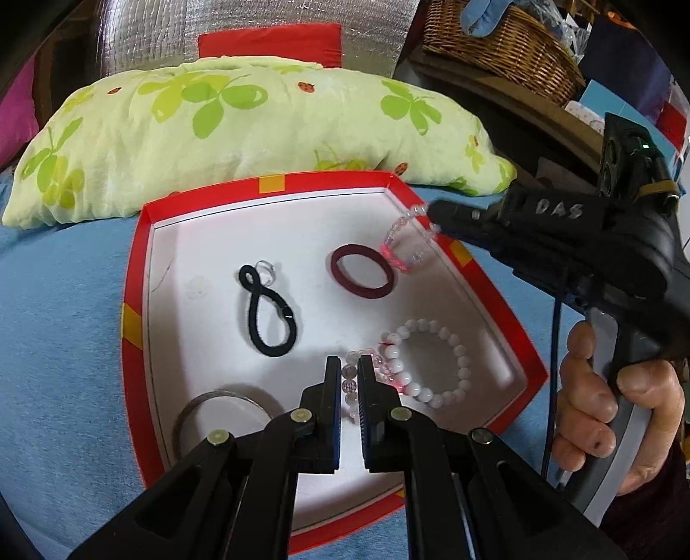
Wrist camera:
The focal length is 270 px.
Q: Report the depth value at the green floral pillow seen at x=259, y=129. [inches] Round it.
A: 8 inches, roughly.
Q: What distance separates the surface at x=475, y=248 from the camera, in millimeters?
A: 283 millimeters.
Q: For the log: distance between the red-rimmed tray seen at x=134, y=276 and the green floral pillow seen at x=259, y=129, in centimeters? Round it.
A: I'd say 17 centimeters.
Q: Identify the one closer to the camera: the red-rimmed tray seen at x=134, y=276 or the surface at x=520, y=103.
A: That's the red-rimmed tray seen at x=134, y=276.
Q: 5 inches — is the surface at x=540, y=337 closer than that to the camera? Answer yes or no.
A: no
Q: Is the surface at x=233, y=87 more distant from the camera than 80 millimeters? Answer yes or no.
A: yes
